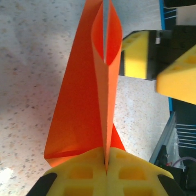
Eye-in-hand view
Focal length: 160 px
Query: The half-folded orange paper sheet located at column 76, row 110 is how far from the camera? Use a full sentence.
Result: The half-folded orange paper sheet located at column 76, row 110 appears at a camera distance of 0.117 metres.
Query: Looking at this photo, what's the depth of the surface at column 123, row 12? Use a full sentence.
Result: The picture puts the surface at column 123, row 12 at a depth of 0.286 metres.
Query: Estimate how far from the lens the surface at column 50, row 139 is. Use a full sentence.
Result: From the lens, the surface at column 50, row 139 is about 0.127 metres away.
